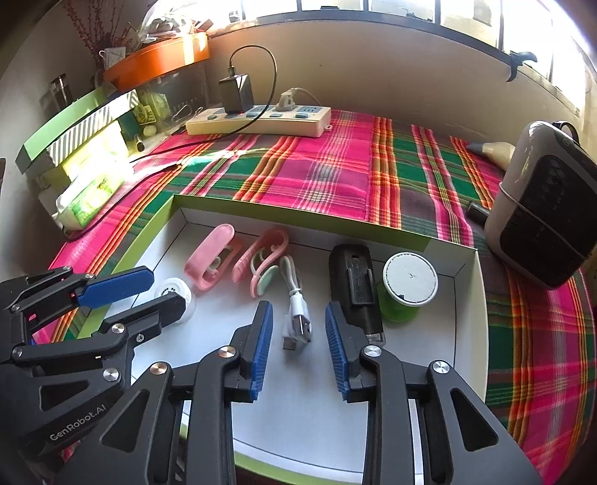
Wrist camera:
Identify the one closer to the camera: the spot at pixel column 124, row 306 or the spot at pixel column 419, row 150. spot at pixel column 124, row 306
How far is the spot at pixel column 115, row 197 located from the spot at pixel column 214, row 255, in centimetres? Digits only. 25.0
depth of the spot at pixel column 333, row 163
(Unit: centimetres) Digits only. 24.4
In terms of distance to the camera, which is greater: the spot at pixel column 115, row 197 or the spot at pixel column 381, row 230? spot at pixel column 115, row 197
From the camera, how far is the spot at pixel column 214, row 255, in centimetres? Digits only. 14.4
